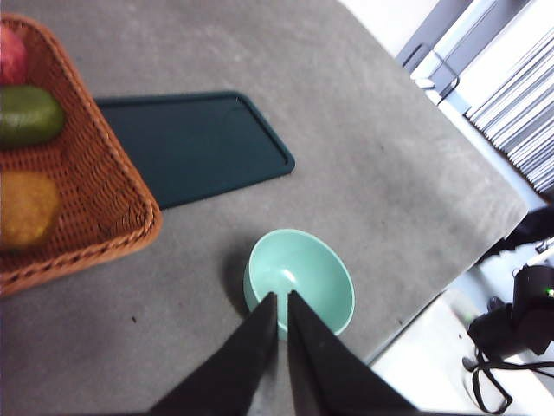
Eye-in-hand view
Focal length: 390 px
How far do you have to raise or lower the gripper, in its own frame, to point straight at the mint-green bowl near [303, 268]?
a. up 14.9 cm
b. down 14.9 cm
b. down 14.9 cm
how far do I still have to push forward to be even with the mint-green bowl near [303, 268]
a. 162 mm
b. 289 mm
b. 289 mm
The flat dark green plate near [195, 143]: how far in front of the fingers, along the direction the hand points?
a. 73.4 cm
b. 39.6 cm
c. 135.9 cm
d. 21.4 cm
b. 39.6 cm
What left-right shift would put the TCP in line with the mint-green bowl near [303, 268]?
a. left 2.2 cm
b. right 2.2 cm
b. right 2.2 cm
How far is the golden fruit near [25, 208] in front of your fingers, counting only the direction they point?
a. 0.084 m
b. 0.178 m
b. 0.178 m
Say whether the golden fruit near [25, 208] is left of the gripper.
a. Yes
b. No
a. Yes
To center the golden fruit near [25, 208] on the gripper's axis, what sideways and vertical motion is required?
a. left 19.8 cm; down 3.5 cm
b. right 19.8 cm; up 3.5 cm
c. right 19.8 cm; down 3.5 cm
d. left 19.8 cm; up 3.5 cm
a. left 19.8 cm; down 3.5 cm
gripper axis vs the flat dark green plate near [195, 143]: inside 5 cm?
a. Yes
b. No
b. No
